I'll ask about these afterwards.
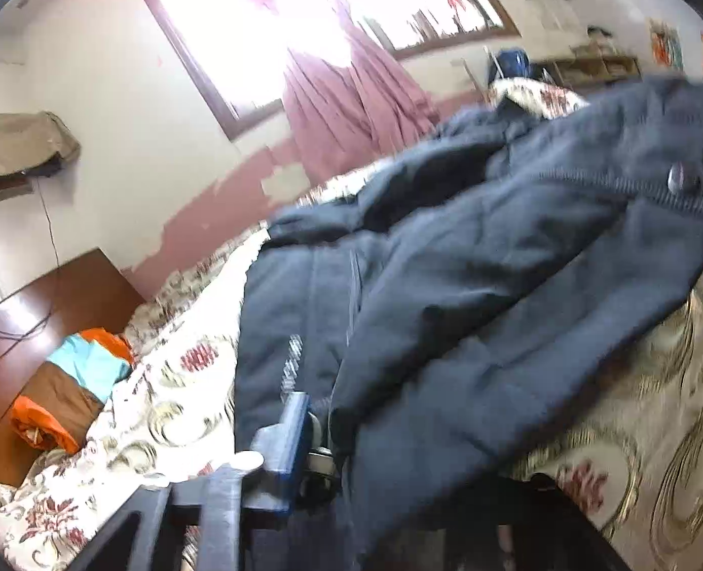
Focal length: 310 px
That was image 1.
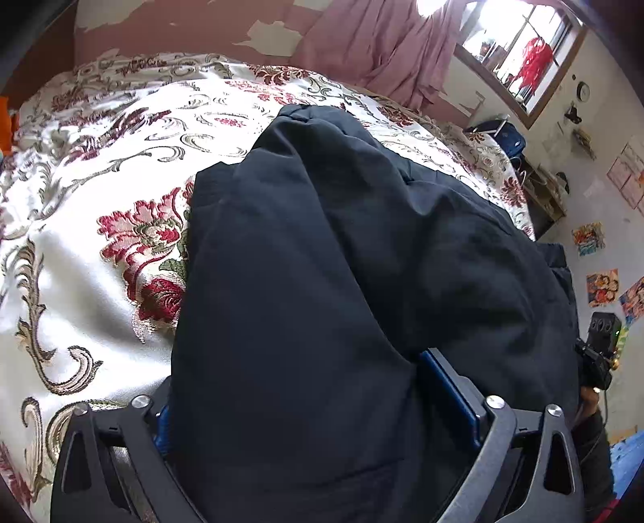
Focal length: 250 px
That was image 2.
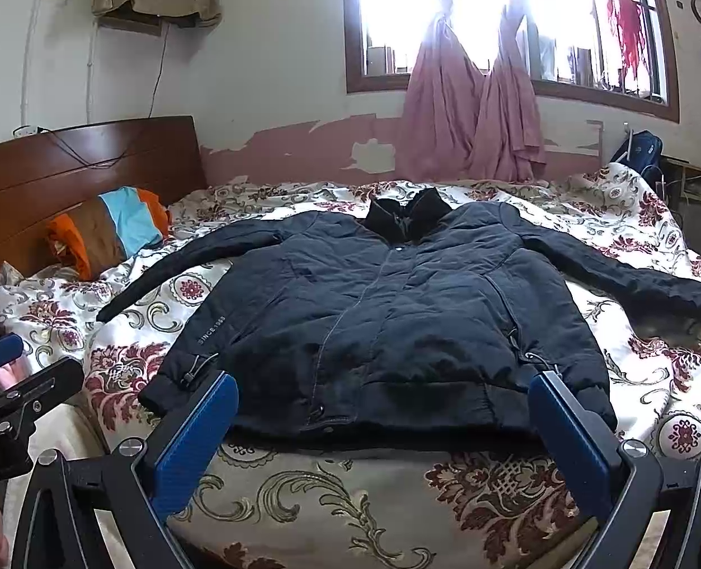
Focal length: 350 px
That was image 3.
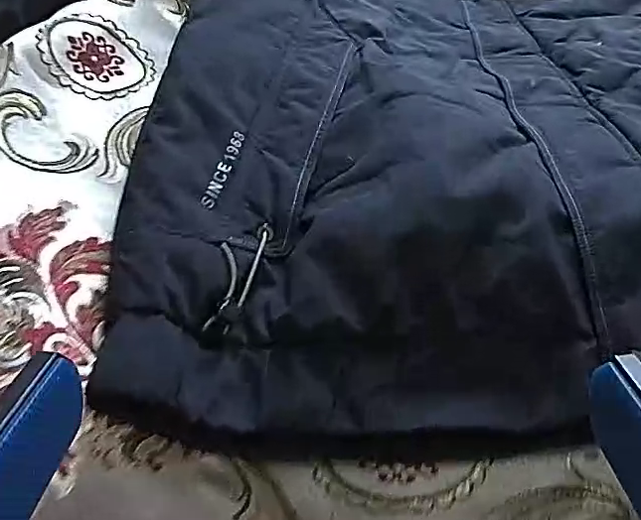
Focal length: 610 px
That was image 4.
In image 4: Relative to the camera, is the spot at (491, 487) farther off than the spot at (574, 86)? No.
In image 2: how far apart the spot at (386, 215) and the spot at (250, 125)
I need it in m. 0.23
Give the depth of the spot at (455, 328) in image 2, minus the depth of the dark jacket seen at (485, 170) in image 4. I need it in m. -0.17
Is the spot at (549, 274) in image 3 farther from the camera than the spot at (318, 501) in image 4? Yes.
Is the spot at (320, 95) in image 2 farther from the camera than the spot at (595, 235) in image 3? No.
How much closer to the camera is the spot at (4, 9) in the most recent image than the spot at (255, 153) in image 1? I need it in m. 0.95
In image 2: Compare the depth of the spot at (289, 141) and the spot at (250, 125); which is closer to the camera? spot at (289, 141)
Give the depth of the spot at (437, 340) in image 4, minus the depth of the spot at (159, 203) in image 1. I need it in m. -1.06
